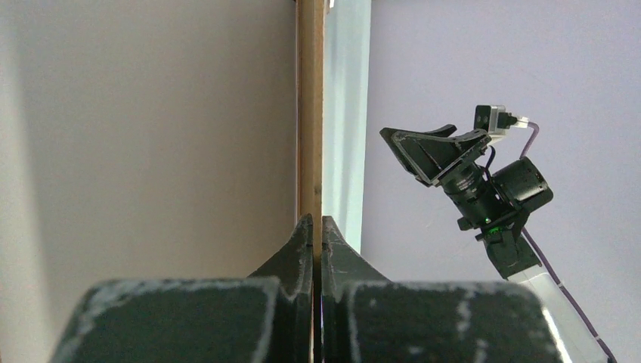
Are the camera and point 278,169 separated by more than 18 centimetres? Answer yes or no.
yes

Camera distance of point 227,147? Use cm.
26.5 centimetres

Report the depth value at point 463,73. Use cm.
77.7 centimetres

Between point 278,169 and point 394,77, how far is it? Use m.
0.594 metres

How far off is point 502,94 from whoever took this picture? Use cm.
75.7 centimetres

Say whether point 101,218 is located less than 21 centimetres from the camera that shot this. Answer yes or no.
yes

